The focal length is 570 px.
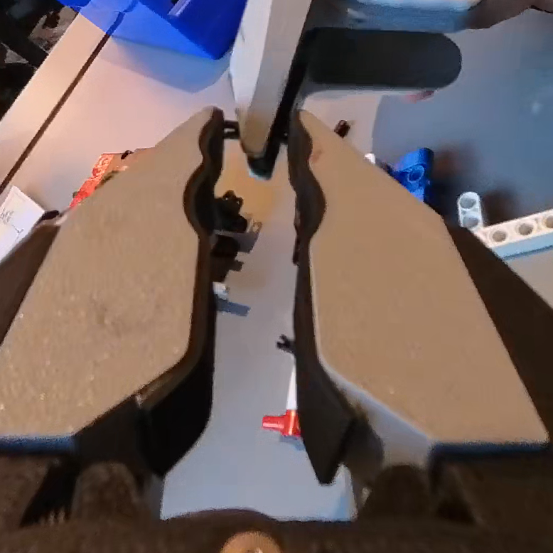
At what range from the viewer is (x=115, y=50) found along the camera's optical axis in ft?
1.74

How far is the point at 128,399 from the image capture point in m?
0.07

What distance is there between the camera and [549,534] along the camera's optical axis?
63 millimetres

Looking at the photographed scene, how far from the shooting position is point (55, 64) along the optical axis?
2.097ft

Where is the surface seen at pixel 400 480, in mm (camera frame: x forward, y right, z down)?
(65, 13, 20)

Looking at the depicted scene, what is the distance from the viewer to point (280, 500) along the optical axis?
8.07 inches

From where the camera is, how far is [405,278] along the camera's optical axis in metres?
0.09

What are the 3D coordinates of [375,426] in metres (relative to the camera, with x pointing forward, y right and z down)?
(0.071, 0.011, 0.016)

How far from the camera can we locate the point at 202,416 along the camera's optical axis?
8.3 centimetres

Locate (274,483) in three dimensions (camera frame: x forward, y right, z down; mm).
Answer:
(209, -1, 66)

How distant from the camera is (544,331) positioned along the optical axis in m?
0.08

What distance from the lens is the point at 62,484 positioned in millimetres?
66
